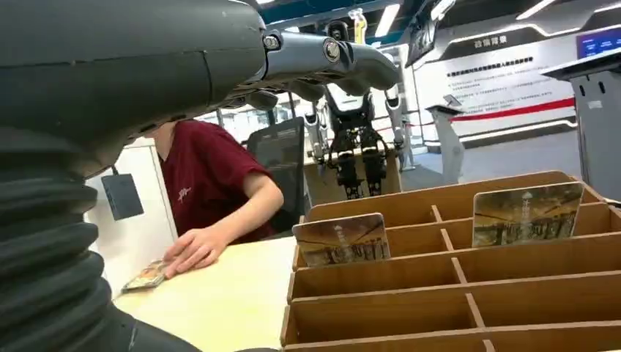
> Determine whether point (x=208, y=207) or the rack at pixel (x=439, y=294) is closer to the camera.
rack at pixel (x=439, y=294)
> What distance is point (x=492, y=46) from the camera at, in centimeters? Round it. Number only.
414
> Point (x=493, y=251) or point (x=198, y=313), which one's closer?
point (x=493, y=251)
> Estimate the camera's range to point (x=453, y=293). I need it in centimeters. Round it. Number only.
16
> Quick check: how far is the rack at pixel (x=439, y=294) from point (x=599, y=215), in centimeters? Round it. Number only.
12
